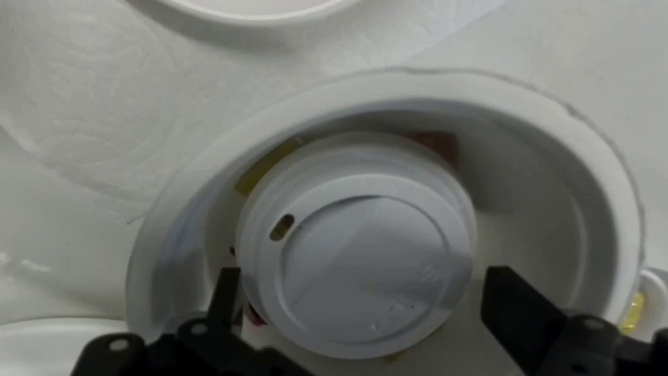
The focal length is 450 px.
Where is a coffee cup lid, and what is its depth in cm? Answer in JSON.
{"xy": [356, 259], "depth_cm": 15.7}
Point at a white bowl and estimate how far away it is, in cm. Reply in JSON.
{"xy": [424, 84], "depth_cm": 10.3}
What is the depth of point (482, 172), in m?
0.16
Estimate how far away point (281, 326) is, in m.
0.17
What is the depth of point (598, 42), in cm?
14.8
